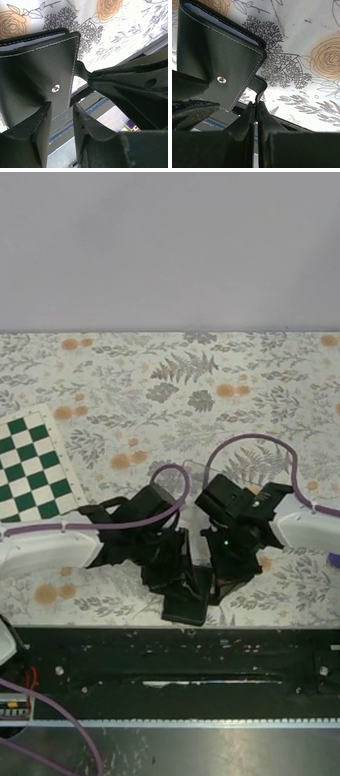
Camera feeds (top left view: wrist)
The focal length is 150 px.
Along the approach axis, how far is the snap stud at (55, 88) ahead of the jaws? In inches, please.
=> 0.5
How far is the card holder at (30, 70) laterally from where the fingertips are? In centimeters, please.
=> 2.3 left
